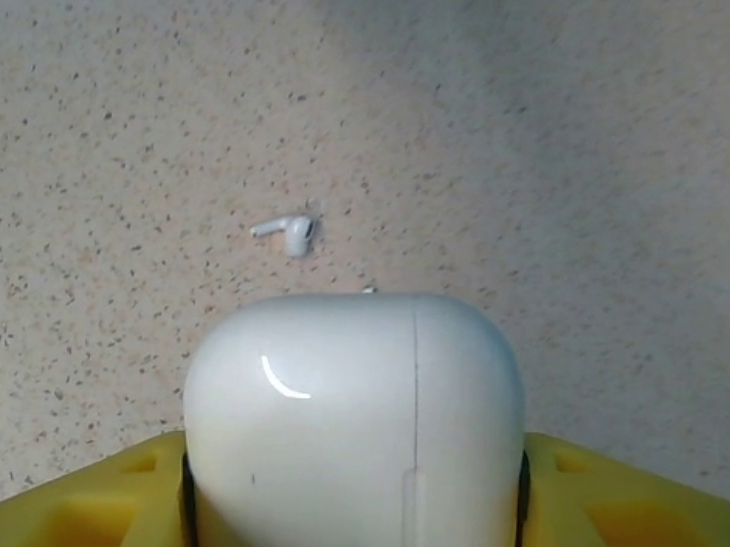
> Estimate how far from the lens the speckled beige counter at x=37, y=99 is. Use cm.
The distance from the camera to the speckled beige counter at x=37, y=99 is 30.1 centimeters.
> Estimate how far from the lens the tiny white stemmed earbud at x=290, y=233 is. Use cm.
The distance from the camera to the tiny white stemmed earbud at x=290, y=233 is 31.2 centimeters.
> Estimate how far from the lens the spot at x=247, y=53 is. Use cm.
The distance from the camera to the spot at x=247, y=53 is 33.9 centimeters.
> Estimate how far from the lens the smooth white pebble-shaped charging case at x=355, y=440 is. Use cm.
The distance from the camera to the smooth white pebble-shaped charging case at x=355, y=440 is 6.9 centimeters.
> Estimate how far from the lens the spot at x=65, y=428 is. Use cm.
The distance from the camera to the spot at x=65, y=428 is 27.4 centimeters.
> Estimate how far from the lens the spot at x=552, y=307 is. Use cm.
The distance from the camera to the spot at x=552, y=307 is 35.8 centimeters.
